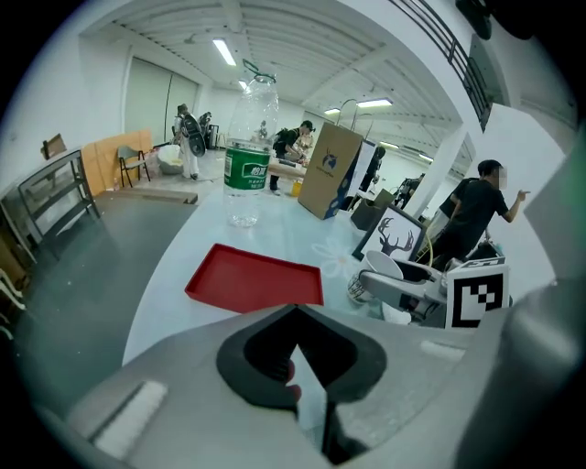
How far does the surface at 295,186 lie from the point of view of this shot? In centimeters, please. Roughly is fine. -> 280 centimeters
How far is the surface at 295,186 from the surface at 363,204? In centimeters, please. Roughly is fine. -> 251 centimeters
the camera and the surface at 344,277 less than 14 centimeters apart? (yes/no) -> no
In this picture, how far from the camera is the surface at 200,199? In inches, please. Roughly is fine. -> 73 inches
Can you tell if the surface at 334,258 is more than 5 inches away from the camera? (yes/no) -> yes
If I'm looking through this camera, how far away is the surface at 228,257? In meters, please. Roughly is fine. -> 0.22 meters
